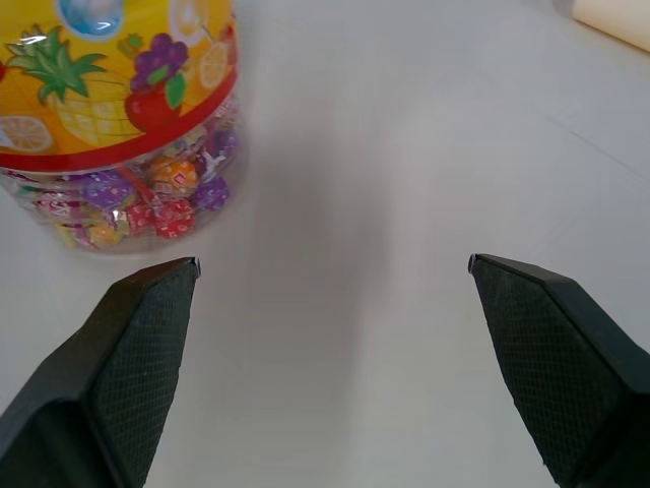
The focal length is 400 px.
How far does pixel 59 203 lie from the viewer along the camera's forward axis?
175 mm

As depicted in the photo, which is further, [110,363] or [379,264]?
[379,264]

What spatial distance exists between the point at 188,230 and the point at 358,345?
0.357 ft

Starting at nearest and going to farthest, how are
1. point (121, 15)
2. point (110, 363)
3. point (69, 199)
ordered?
point (110, 363) < point (121, 15) < point (69, 199)

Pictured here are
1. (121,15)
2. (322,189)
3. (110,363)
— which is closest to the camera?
(110,363)

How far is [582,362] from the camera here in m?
0.063

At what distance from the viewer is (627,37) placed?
1.215 ft

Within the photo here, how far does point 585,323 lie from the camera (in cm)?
6.5

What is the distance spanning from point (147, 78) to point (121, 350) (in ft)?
0.349

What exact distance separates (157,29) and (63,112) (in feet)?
0.134

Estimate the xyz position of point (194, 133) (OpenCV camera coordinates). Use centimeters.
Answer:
(-5.3, -4.8, 17.4)

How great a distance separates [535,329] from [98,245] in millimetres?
207

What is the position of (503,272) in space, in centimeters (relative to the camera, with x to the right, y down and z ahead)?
(4.1, 0.7, 8.7)

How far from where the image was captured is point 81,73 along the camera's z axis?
0.122 m

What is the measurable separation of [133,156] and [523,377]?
15.1 centimetres

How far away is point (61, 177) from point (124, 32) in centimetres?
6.7

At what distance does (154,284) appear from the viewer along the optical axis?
7.7cm

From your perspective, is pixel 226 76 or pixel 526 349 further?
pixel 226 76

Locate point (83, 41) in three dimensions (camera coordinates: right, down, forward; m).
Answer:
(-0.068, -0.059, 0.115)

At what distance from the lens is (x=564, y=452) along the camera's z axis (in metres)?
0.066

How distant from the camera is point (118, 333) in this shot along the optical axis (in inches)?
2.48

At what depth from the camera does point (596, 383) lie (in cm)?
6.0
